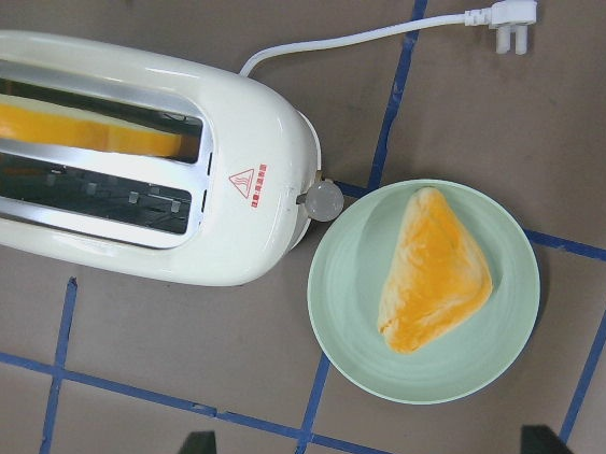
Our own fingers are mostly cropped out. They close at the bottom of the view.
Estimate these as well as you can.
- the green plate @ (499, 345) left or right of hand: right
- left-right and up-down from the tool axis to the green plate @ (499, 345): right by 141 mm; down by 47 mm
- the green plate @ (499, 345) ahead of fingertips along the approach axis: 283 mm
